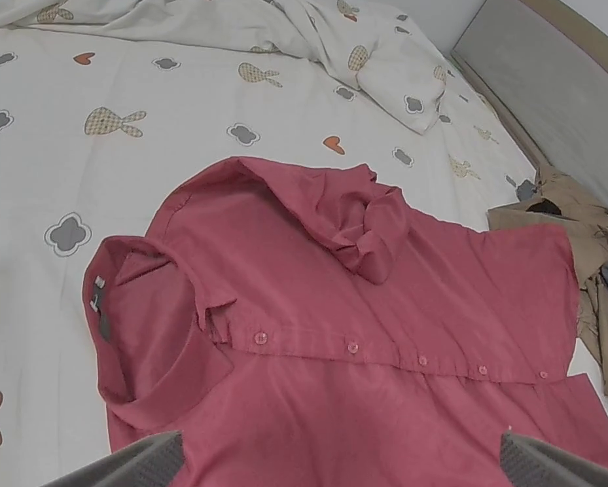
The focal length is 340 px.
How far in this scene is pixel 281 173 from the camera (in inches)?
14.67

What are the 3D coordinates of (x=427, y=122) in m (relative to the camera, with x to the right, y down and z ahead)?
(0.245, -0.249, 0.641)

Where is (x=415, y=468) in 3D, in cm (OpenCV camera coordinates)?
(10.3, 21.1, 26.7)

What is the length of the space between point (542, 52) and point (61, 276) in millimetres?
1252

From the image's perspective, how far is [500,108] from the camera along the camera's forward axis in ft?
3.23

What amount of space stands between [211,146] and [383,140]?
1.017ft

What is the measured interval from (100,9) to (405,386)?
29.75 inches

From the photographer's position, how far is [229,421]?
0.25 meters

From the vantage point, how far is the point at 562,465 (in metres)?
0.05

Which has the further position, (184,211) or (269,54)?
(269,54)

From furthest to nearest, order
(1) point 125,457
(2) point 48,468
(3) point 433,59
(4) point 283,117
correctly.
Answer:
(3) point 433,59, (4) point 283,117, (2) point 48,468, (1) point 125,457

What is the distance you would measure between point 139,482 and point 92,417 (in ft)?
0.70

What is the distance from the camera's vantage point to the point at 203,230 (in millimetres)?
340

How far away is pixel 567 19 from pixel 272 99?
96.7 cm

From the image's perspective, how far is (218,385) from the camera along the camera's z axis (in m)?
0.27

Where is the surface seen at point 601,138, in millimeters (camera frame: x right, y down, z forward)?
(768, -296, 676)

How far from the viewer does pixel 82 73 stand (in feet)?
1.47

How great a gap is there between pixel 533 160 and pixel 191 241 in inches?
40.30

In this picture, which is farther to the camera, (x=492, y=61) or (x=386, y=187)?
(x=492, y=61)

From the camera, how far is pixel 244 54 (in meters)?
0.62

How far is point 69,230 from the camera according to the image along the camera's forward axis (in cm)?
30.7

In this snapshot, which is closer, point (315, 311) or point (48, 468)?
point (48, 468)

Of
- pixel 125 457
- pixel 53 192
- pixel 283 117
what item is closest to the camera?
pixel 125 457
